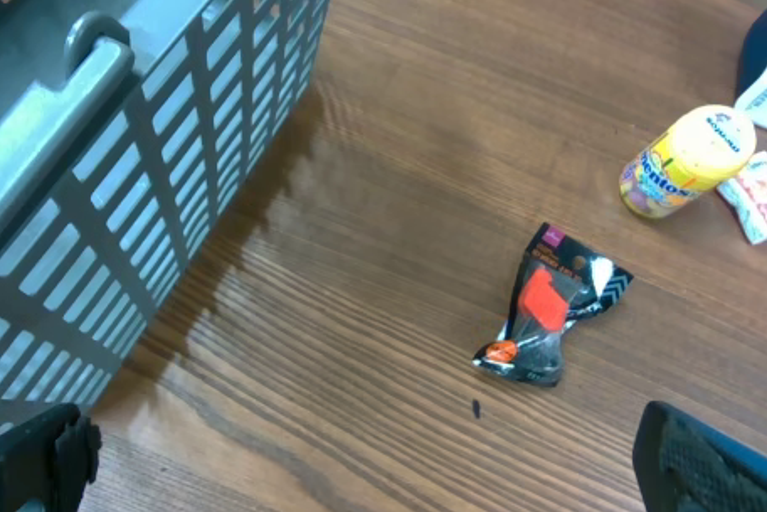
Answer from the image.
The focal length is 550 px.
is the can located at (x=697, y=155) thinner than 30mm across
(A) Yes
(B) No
(B) No
